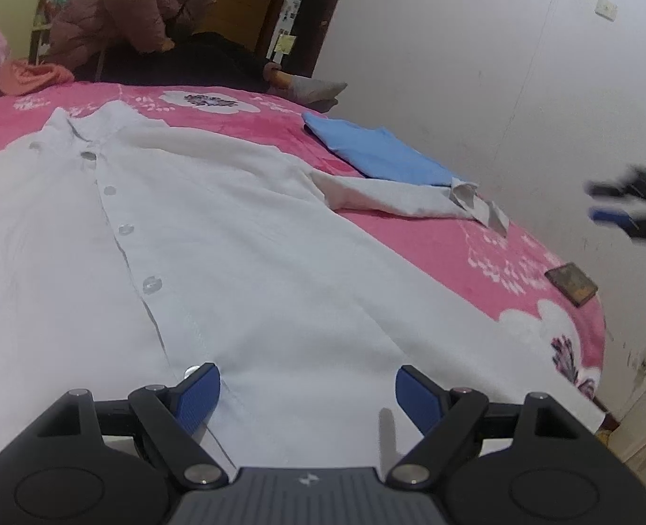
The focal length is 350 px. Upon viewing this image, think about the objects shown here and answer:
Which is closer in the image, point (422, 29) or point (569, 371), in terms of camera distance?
point (569, 371)

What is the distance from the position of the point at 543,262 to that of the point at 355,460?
1.652 feet

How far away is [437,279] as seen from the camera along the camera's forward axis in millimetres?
309

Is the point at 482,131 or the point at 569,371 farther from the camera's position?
the point at 482,131

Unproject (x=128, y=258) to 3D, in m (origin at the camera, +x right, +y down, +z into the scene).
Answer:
(-0.123, -0.005, 0.200)

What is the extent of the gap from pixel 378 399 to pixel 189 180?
254 millimetres

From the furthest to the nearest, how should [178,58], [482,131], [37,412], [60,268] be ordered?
[482,131] > [178,58] > [60,268] > [37,412]

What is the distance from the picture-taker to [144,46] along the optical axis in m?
0.698

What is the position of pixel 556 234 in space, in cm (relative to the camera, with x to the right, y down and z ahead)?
(88.4, -12.1, 111.9)

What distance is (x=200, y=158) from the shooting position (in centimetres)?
34.1

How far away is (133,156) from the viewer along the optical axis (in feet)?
1.071

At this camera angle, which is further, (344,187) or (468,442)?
(344,187)

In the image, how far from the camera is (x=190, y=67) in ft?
2.722

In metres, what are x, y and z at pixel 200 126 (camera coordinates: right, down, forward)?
(-0.189, -0.217, 0.502)

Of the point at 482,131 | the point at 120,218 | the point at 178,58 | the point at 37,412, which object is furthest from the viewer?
the point at 482,131

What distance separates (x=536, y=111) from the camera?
1089mm

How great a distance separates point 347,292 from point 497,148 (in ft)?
4.315

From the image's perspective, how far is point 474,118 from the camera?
128.9cm

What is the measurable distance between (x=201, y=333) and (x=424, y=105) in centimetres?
157.3

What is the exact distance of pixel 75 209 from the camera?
0.225 metres

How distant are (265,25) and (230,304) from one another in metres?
2.812

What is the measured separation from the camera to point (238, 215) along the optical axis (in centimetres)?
28.0

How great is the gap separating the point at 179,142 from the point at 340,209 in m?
0.193
